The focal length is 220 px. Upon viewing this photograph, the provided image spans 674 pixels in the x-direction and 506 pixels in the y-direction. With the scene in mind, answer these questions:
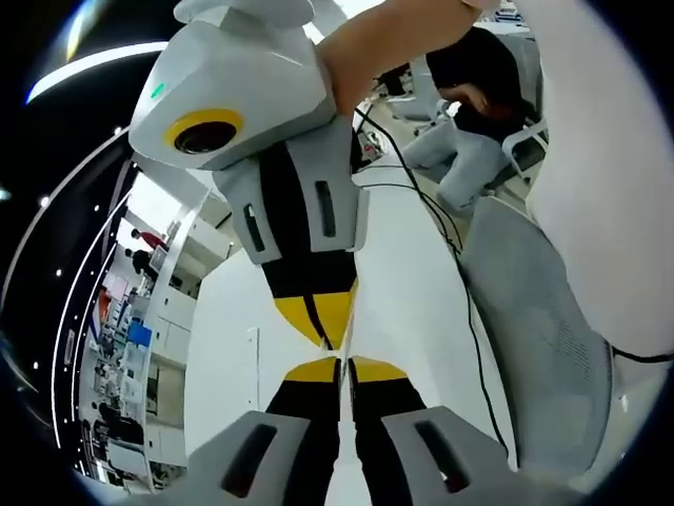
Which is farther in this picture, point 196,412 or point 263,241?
point 196,412

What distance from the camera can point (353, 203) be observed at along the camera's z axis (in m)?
0.100

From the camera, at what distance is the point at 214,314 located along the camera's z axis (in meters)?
0.829

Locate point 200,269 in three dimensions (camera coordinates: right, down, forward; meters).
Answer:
(-2.157, 0.236, 2.877)

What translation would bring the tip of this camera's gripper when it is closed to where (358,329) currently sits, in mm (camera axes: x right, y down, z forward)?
(35, 108, 324)

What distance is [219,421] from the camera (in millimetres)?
502

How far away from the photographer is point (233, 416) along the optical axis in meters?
0.487

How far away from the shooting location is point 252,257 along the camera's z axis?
11.9 cm

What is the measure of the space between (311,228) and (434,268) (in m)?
0.378

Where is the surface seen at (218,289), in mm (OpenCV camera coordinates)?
(-583, 167, 919)

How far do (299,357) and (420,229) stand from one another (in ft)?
1.371

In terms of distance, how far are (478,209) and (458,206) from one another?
1.864ft

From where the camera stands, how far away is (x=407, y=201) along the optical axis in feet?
1.826

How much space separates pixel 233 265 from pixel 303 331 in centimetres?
95.2

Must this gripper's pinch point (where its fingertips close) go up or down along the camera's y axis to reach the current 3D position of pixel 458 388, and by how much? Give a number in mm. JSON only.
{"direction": "down", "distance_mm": 171}

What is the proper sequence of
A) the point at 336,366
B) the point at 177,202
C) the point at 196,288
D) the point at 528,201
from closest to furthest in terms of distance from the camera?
1. the point at 336,366
2. the point at 528,201
3. the point at 196,288
4. the point at 177,202

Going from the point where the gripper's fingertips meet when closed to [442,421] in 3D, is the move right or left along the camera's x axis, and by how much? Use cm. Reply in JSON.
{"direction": "right", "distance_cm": 3.1}

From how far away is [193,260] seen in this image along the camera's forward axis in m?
2.802

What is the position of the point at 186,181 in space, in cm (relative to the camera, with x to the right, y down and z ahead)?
(-287.2, -132.2, 320.9)

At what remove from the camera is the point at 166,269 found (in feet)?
7.634

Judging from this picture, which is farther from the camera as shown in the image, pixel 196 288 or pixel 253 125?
pixel 196 288

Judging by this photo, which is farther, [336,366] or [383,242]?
[383,242]

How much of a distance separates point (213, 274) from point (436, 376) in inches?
44.43

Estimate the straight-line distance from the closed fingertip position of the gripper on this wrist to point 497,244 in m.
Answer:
0.287

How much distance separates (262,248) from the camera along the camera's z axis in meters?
0.117

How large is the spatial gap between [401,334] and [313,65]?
41.8 centimetres

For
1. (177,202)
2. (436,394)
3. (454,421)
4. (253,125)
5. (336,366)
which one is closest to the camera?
(454,421)
